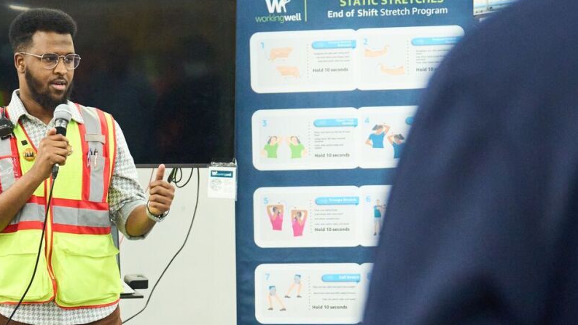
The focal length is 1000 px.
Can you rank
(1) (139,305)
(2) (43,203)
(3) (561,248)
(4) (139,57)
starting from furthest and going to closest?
(1) (139,305) > (4) (139,57) > (2) (43,203) > (3) (561,248)

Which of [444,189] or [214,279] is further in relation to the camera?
[214,279]

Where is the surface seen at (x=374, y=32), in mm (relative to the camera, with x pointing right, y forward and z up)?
(321, 3795, 489)

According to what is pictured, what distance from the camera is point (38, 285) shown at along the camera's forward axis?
3.18 metres

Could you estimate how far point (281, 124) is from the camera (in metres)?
3.82

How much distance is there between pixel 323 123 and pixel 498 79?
3.21m

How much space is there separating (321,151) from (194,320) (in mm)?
1693

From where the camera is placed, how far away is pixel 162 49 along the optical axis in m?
3.97

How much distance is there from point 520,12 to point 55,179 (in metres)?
2.82

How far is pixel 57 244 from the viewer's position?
10.7 ft

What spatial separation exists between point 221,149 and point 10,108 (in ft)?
2.82

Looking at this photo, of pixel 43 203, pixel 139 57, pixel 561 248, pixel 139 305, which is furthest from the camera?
pixel 139 305

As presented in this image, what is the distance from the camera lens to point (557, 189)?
1.90ft

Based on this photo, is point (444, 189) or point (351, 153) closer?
point (444, 189)

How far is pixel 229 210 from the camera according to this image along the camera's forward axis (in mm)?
5159

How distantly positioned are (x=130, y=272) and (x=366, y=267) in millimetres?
1633

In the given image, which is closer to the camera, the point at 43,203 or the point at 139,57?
the point at 43,203

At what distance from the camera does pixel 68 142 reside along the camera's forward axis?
3.30m

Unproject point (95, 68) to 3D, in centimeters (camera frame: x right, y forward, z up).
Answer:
(-76, 394, 37)

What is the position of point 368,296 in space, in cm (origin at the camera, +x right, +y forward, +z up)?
(5, 64, -9)

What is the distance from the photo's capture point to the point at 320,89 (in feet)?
12.5

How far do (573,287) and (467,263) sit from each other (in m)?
0.06

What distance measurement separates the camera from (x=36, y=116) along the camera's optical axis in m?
3.45
